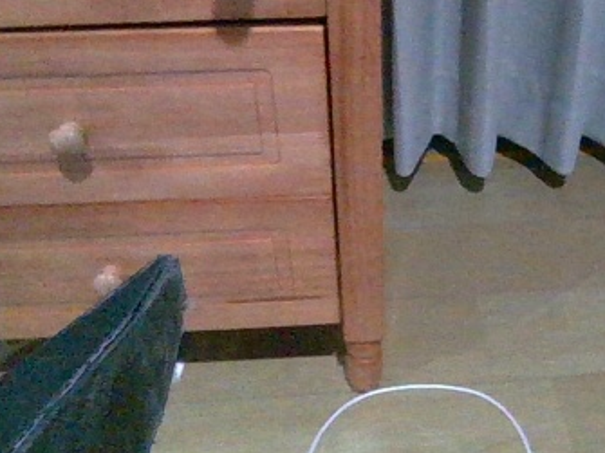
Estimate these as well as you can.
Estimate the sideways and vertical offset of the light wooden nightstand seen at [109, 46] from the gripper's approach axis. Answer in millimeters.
Left 215 millimeters and down 129 millimeters.
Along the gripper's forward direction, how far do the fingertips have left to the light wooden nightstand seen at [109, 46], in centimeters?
37.1 centimeters.
